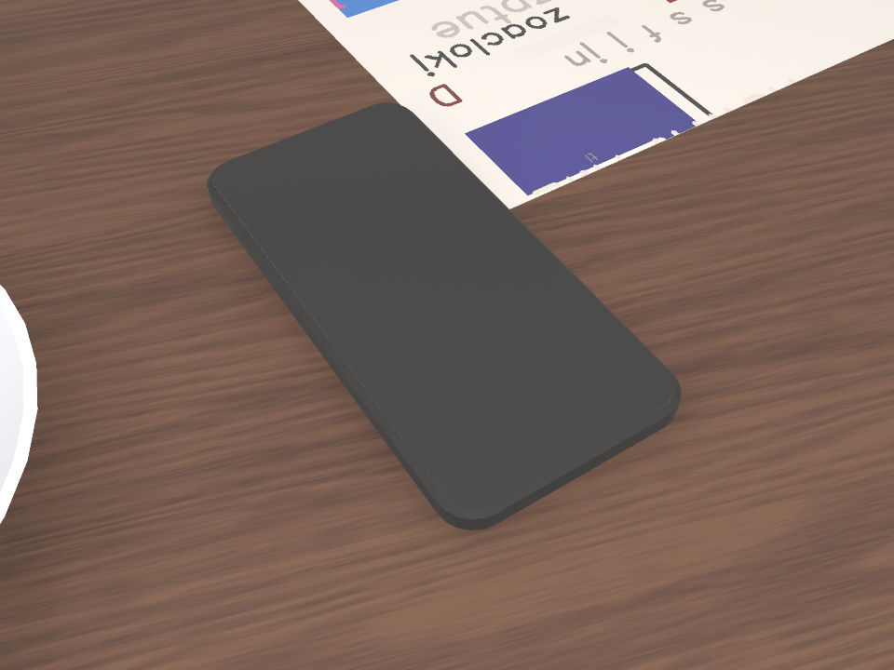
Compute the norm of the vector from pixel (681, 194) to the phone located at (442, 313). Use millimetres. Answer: 92 mm
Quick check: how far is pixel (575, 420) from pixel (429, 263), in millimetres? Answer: 64 mm
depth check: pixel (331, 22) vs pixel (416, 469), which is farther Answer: pixel (331, 22)
